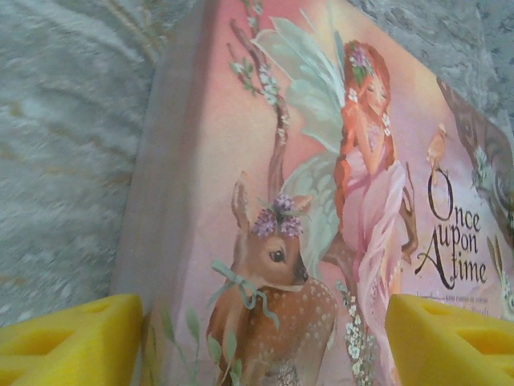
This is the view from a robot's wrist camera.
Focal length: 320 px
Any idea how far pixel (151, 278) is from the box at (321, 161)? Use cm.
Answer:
7.0cm
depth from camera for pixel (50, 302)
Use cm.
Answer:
13.0cm
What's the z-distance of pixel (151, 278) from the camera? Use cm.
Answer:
9.7cm
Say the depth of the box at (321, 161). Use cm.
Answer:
11.4cm
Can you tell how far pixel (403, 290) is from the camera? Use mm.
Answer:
135mm
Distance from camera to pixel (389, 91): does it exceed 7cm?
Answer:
yep
